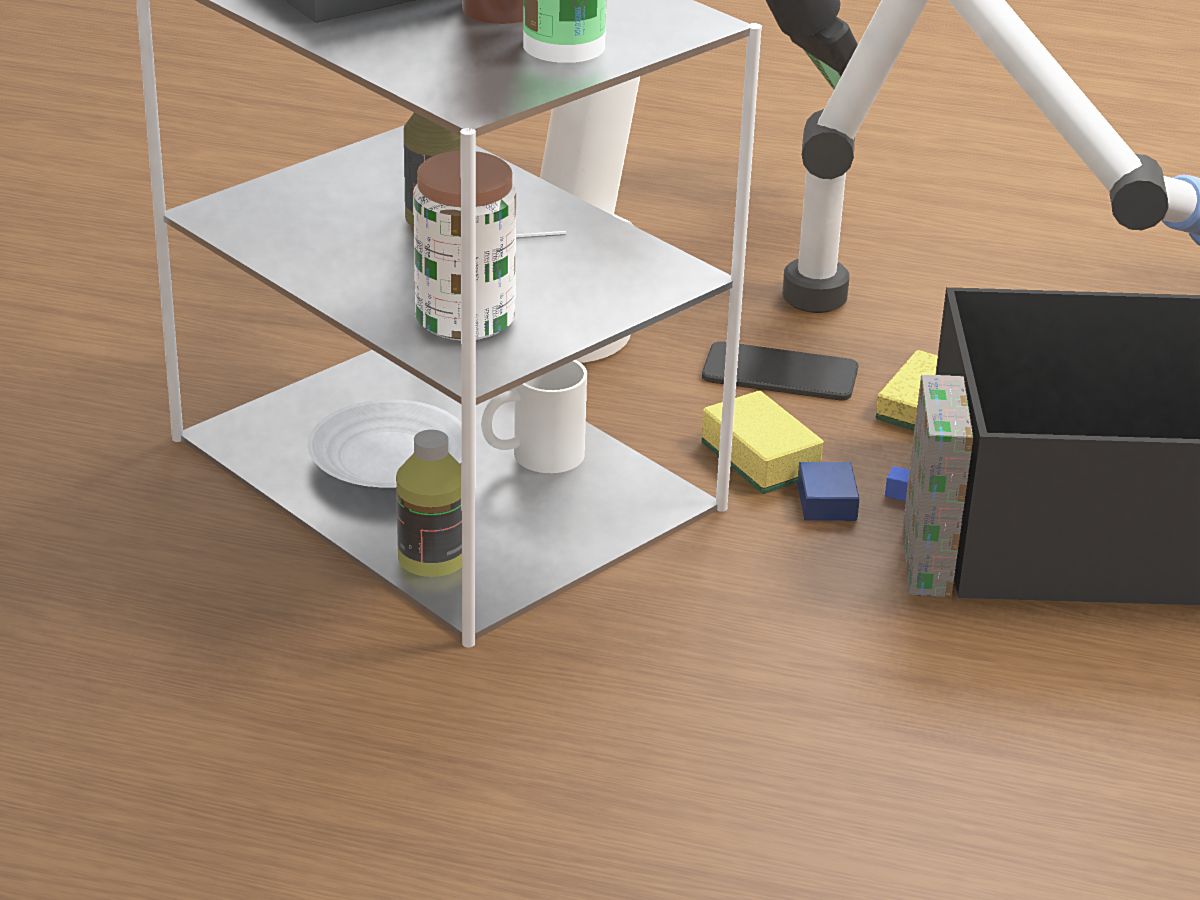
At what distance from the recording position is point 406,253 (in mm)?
2097

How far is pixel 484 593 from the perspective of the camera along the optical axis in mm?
2074

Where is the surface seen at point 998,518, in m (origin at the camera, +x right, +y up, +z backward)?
(0.345, -0.059, -2.054)

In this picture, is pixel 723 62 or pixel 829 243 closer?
pixel 829 243

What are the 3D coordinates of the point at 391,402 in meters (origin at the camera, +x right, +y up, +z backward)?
(-0.202, 0.046, -2.297)

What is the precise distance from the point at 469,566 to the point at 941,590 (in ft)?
1.41

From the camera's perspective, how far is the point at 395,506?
2183 mm

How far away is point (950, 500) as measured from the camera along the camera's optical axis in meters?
2.04

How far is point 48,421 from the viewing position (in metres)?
2.30

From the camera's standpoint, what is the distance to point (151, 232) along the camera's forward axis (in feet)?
8.63

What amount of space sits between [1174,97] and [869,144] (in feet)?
1.43

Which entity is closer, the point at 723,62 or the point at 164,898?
the point at 164,898

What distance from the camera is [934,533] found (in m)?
2.06

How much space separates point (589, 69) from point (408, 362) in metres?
0.28

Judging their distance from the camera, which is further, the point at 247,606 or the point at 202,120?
the point at 202,120

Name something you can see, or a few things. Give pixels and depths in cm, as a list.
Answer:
- block (828,491): 218.9 cm
- box (937,485): 203.8 cm

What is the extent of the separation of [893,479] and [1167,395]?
29.0 cm

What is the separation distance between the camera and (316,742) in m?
1.91
